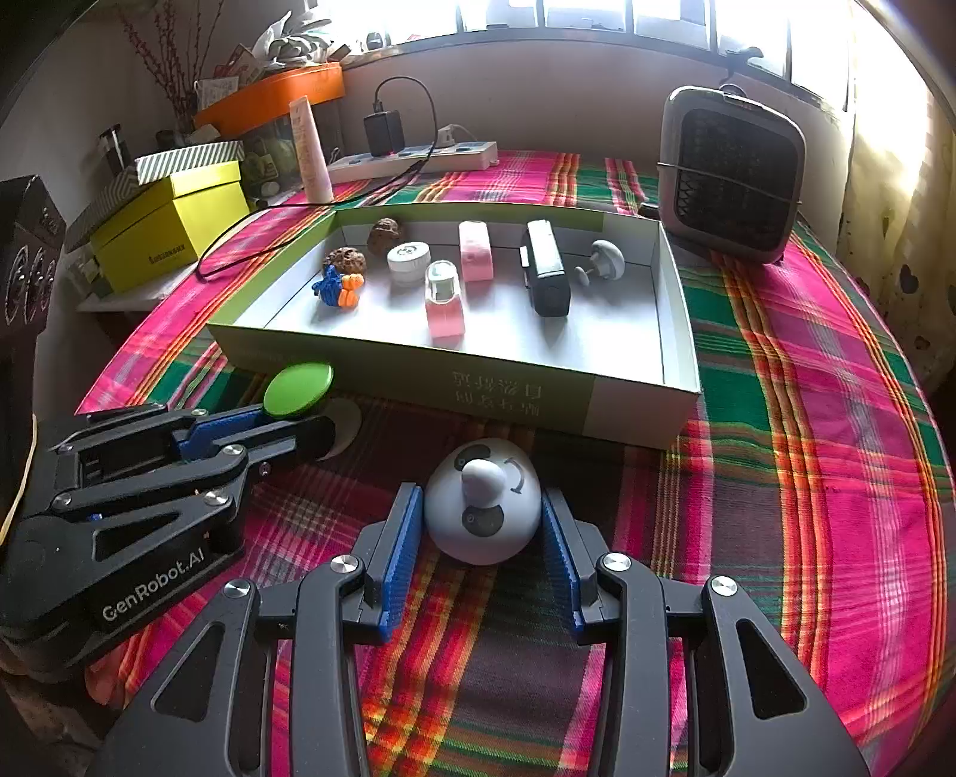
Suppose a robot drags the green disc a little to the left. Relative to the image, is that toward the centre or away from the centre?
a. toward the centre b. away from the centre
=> b
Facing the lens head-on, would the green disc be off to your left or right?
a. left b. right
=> b
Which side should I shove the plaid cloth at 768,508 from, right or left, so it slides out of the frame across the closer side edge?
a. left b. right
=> a
